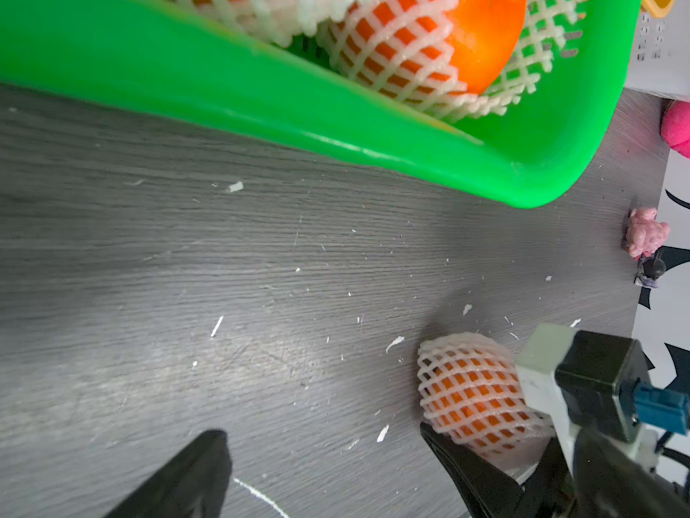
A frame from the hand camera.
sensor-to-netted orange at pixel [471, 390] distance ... 21.7 cm
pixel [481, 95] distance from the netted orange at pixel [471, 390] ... 16.2 cm
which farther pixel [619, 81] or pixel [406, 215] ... pixel [406, 215]
